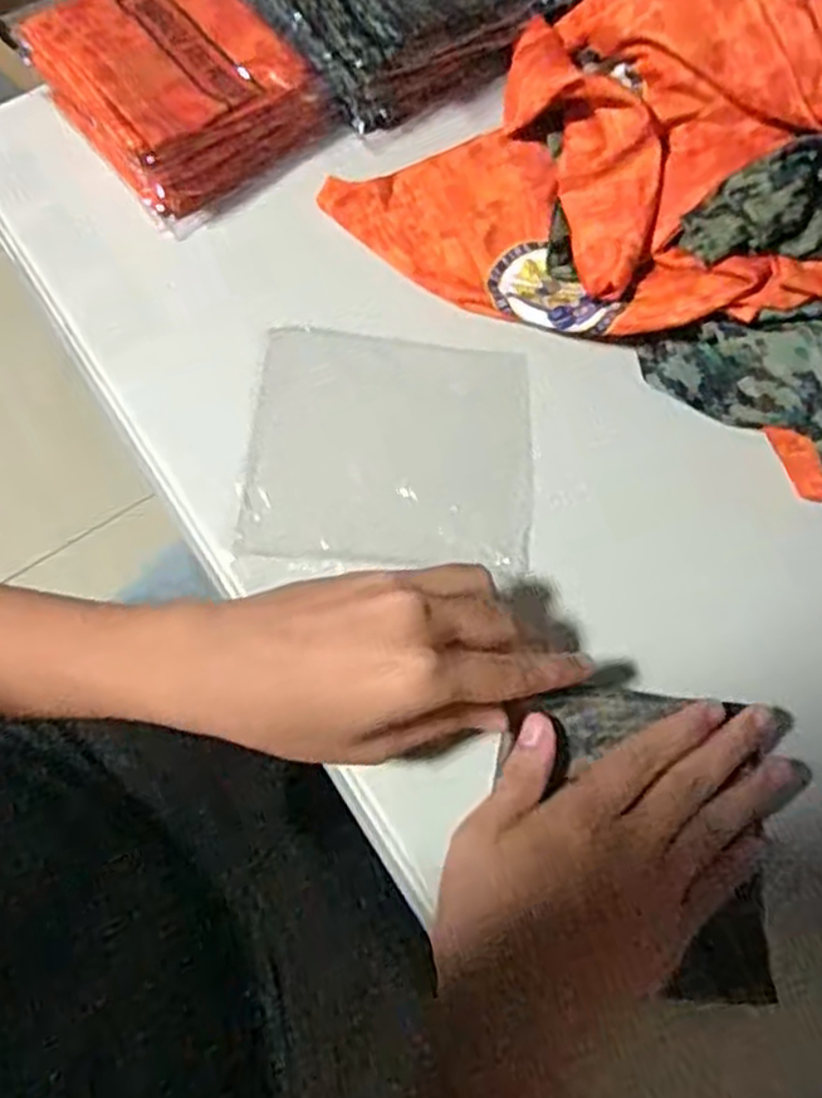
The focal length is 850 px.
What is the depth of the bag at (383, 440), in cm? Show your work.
Endpoints: (244, 458), (533, 458)
True size ≈ 15.3 cm
Size in pixels = 533 − 244 = 289 px
Distance = focal length × true size / size in pixels = 850 × 15.3 / 289 = 45.0 cm
